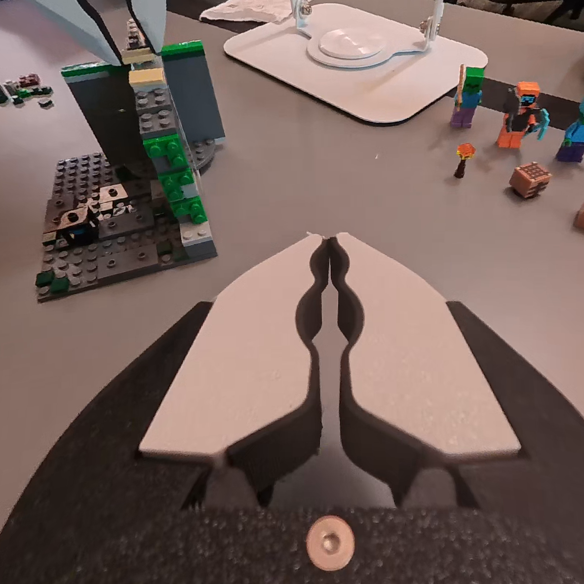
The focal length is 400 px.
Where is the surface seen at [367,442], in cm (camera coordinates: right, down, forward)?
(1.4, 2.6, 7.2)

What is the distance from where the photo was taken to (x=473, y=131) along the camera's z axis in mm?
285

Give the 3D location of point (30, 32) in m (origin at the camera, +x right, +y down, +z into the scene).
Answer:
(-0.288, -0.293, 0.457)

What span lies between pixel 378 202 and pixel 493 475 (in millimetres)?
211

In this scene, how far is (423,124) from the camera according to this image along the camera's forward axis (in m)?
0.29

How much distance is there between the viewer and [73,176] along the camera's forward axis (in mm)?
287

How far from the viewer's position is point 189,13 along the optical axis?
46.2 cm

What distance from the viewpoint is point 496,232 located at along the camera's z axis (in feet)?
0.74

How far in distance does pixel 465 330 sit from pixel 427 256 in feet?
0.48

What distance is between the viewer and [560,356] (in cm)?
17.9

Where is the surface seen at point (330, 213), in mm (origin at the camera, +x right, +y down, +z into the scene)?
(27, -51, 249)

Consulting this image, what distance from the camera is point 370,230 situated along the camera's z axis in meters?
0.24

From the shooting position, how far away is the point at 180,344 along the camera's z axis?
0.09 meters

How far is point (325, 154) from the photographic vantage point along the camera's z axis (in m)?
0.28
